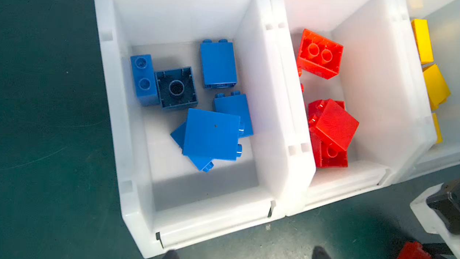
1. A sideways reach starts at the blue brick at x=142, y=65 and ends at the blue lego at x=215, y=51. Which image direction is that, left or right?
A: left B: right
B
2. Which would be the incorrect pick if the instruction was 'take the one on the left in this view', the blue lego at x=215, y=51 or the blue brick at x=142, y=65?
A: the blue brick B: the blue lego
B
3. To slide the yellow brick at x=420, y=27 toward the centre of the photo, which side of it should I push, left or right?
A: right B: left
A
